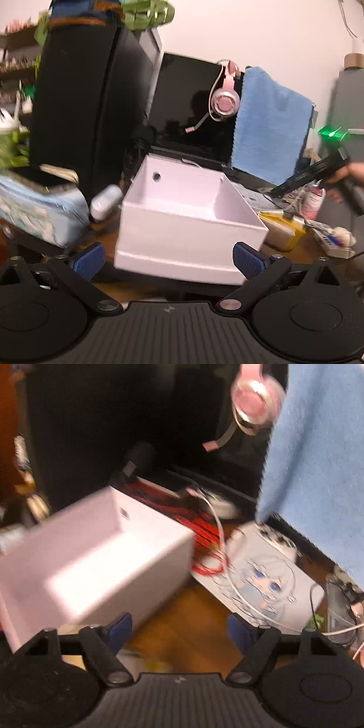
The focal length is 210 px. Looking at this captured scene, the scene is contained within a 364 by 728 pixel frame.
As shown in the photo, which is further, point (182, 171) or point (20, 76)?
point (20, 76)

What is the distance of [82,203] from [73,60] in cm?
27.9

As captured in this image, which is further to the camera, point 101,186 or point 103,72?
point 101,186

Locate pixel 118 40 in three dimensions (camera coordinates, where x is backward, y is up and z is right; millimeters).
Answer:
(-319, 272, -115)

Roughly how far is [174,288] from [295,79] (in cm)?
91.1

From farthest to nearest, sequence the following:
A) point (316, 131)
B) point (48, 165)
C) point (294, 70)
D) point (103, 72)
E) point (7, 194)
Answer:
point (316, 131)
point (294, 70)
point (48, 165)
point (103, 72)
point (7, 194)

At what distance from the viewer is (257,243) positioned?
28.0 cm

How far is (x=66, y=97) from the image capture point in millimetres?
344

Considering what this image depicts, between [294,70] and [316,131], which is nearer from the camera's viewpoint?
[294,70]

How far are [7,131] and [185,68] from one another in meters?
0.565

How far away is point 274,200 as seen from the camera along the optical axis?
0.722m

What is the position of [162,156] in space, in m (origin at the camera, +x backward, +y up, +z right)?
(-0.663, 0.082, -0.063)

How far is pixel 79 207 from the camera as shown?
11.75 inches

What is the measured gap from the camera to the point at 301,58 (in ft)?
2.293

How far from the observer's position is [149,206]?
1.636ft

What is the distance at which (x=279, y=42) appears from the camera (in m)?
0.683

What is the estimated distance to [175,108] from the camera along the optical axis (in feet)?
2.140

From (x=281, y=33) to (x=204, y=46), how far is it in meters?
0.368

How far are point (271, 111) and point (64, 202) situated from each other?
0.669 meters

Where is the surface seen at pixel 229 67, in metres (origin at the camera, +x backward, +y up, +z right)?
(-0.562, 0.351, 0.147)

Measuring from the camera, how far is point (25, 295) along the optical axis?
1.96 inches

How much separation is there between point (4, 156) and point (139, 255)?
1.535 feet

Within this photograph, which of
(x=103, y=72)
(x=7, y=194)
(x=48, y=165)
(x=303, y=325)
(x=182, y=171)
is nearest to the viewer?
(x=303, y=325)
